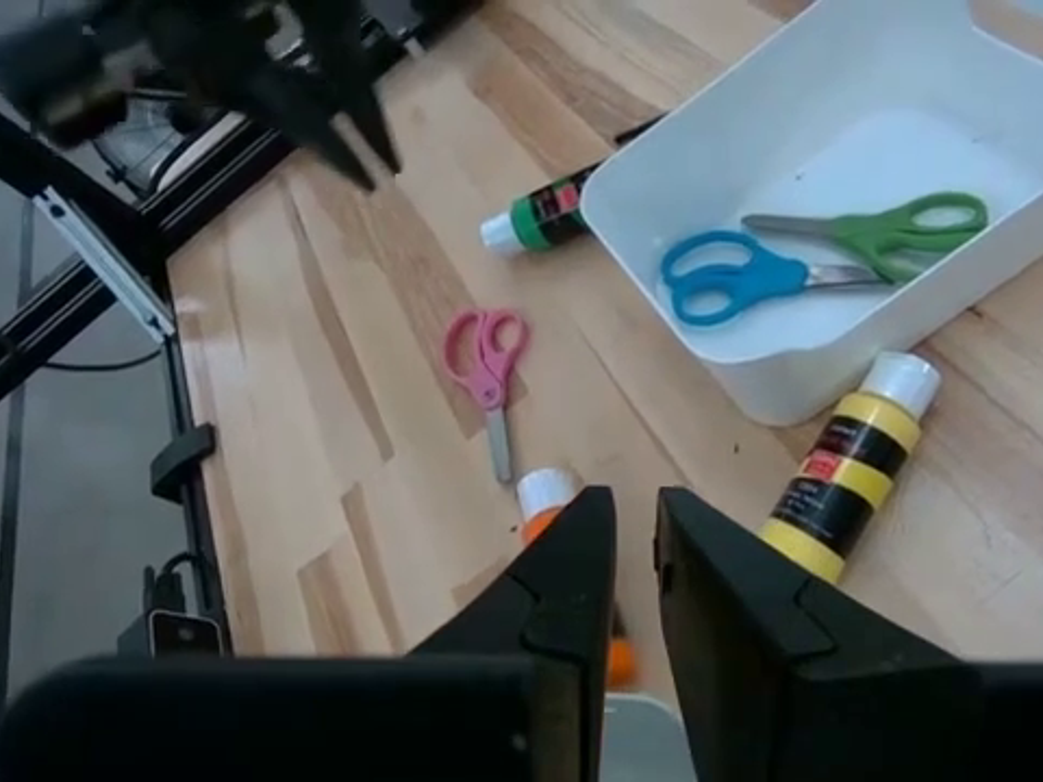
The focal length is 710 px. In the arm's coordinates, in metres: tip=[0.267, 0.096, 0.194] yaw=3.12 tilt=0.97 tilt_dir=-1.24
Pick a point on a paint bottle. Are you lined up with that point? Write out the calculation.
Paint bottle: at (842, 485)
Going straight down, the gripper lands at: (840, 690)
Error right in the image ≈ 0.018 m
Error up in the image ≈ 0.068 m
Image right, in the arm's axes = (cos(yaw), sin(yaw)) = (cos(3.12), sin(3.12)) = (-1.000, 0.022)
Image up, in the arm's axes = (-sin(yaw), cos(yaw)) = (-0.022, -1.000)
Move = error right × image right + error up × image up = 0.018 × (-1.000, 0.022) + 0.068 × (-0.022, -1.000) = (-0.019, -0.068) m
Goal = tip + move = (0.267, 0.096) + (-0.019, -0.068) = (0.248, 0.028) m
Distance to move = √((-0.019)² + (-0.068)²) = 0.071 m
Lined up (within 0.02 m)? 0.071 ≥ 0.02, so no
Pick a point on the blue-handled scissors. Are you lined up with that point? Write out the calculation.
Blue-handled scissors: at (774, 274)
Going straight down, the gripper lands at: (840, 690)
Error right in the image ≈ 0.005 m, after correcting for the viewing angle (in raw pixels, the point is left of the landing spot)
Error up in the image ≈ 0.190 m
Image right, in the arm's axes = (cos(yaw), sin(yaw)) = (cos(3.12), sin(3.12)) = (-1.000, 0.022)
Image up, in the arm's axes = (-sin(yaw), cos(yaw)) = (-0.022, -1.000)
Move = error right × image right + error up × image up = 0.005 × (-1.000, 0.022) + 0.190 × (-0.022, -1.000) = (-0.009, -0.190) m
Goal = tip + move = (0.267, 0.096) + (-0.009, -0.190) = (0.258, -0.094) m
Distance to move = √((-0.009)² + (-0.190)²) = 0.190 m
Lined up (within 0.02 m)? 0.190 ≥ 0.02, so no
